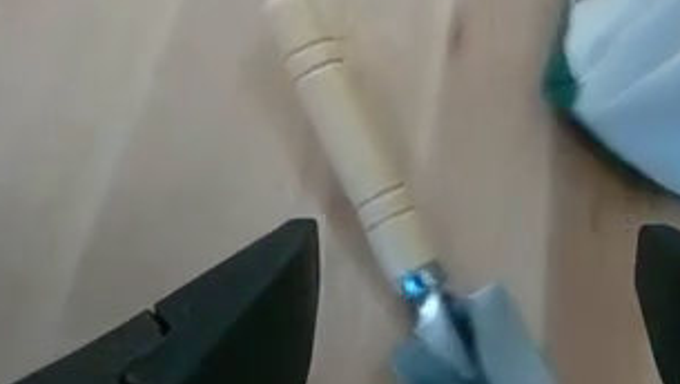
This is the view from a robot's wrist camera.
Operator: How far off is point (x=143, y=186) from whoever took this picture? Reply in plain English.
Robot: Maybe 21.6 cm.
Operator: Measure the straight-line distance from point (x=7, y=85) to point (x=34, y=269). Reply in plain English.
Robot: About 5.6 cm apart.
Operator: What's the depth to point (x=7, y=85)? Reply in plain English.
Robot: Roughly 21.8 cm from the viewpoint.
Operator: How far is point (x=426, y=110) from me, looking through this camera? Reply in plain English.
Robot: Looks like 24.6 cm.
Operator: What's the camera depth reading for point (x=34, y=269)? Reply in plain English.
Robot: Roughly 20.1 cm from the viewpoint.
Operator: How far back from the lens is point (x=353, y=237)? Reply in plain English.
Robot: Point (x=353, y=237) sits about 22.3 cm away.
